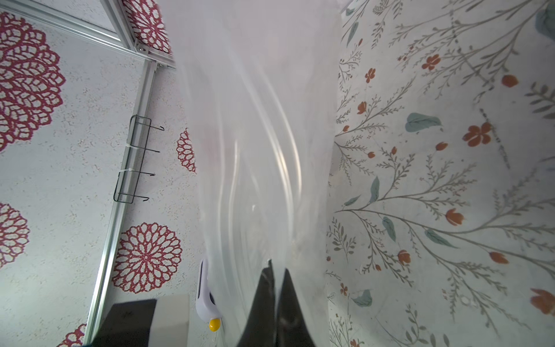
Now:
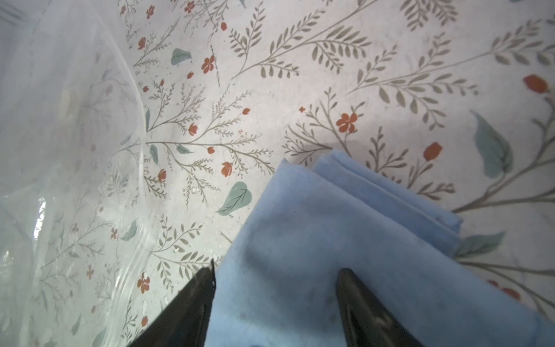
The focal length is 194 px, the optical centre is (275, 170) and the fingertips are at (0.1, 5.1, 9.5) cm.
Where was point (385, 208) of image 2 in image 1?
out of view
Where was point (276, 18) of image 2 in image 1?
out of view
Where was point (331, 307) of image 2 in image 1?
out of view
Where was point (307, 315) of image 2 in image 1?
out of view
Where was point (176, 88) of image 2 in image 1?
[417, 160]
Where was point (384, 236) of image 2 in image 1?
out of view
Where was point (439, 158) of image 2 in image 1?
out of view
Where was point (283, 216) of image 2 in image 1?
out of view
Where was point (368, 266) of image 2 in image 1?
out of view
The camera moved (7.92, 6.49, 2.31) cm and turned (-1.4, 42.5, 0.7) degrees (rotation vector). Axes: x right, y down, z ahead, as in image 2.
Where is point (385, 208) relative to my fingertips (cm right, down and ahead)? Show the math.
In image 1: out of view, so can't triangulate
Depth ≈ 10.6 cm
Right of the camera = (x - centre x) × depth / focal length = (385 - 275) × 10.6 / 194 = 6.0 cm
Down from the camera = (y - centre y) × depth / focal length = (208 - 170) × 10.6 / 194 = 2.1 cm
Offset = (right, down, depth) - fingertips = (6.0, 2.1, 10.6) - (0.1, 5.1, 9.5) = (5.9, -3.0, 1.1) cm
Between the fingers? no
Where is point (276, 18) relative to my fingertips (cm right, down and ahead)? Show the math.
In image 1: out of view, so can't triangulate
Depth ≈ 16.3 cm
Right of the camera ≈ 0.1 cm
Down from the camera ≈ -11.9 cm
Offset = (right, down, depth) - fingertips = (0.1, -11.9, 16.3) - (0.1, 5.1, 9.5) = (0.0, -17.0, 6.8) cm
Between the fingers? no
